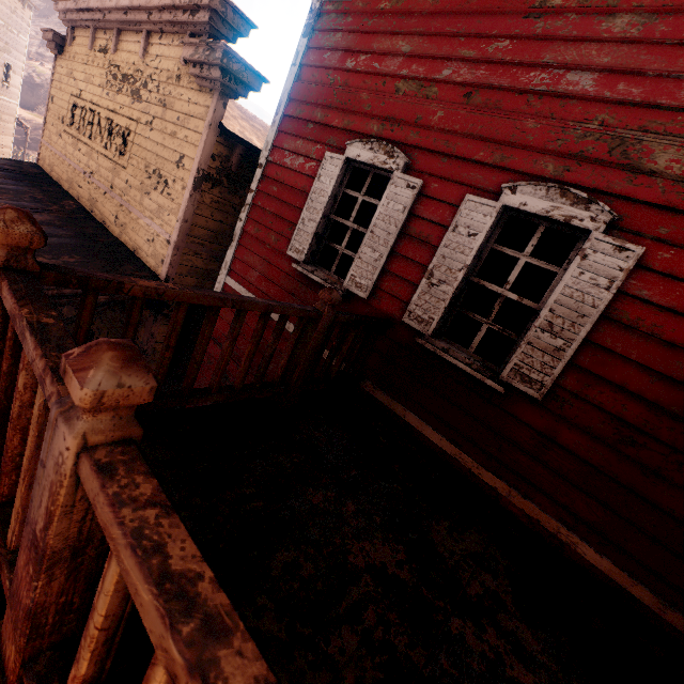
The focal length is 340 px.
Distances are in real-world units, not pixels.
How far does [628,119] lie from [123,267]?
744 centimetres

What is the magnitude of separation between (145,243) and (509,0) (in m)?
6.82

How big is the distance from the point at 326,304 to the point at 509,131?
2339mm

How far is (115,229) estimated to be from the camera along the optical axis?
784cm

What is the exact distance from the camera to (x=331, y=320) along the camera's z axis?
2.85 metres

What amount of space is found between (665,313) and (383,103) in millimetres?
3454

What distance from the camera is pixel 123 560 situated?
0.58 meters

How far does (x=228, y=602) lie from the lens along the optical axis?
562 millimetres

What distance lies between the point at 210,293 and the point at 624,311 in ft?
9.85

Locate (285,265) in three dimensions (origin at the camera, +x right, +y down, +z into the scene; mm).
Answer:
(-782, -1065, 4766)

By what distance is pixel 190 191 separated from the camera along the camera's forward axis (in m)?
6.00

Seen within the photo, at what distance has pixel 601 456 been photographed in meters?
2.69

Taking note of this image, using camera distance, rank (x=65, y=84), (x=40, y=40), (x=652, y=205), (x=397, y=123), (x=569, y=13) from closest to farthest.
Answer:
(x=652, y=205), (x=569, y=13), (x=397, y=123), (x=65, y=84), (x=40, y=40)

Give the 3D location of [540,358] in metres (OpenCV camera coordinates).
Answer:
(1.68, 0.14, 2.90)

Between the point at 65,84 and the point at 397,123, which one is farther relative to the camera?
the point at 65,84

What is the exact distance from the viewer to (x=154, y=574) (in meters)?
0.55

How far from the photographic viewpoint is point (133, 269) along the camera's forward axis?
652 centimetres

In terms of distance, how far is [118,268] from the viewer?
6387mm

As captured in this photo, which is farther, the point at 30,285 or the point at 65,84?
the point at 65,84

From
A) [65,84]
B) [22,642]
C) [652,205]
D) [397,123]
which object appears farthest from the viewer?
[65,84]

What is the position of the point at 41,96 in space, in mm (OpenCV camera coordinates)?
(-33181, -27051, 37719)

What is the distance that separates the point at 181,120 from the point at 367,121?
421 centimetres

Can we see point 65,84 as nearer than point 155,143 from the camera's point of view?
No
